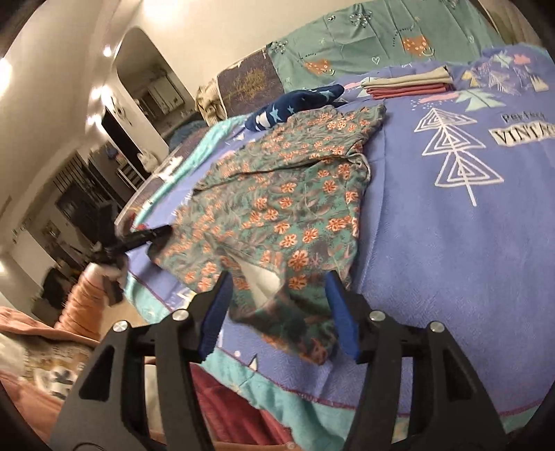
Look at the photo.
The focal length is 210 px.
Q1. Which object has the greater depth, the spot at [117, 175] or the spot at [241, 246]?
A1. The spot at [117, 175]

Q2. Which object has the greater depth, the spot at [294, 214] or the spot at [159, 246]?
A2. The spot at [159, 246]

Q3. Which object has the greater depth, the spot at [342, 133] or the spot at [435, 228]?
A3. The spot at [342, 133]

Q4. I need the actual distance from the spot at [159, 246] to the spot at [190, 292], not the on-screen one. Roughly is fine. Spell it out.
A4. Seven inches

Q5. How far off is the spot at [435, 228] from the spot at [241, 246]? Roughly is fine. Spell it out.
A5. Eight inches

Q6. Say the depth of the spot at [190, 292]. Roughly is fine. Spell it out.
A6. Nine inches

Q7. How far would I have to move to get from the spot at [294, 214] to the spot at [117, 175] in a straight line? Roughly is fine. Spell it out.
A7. One hundred ninety inches

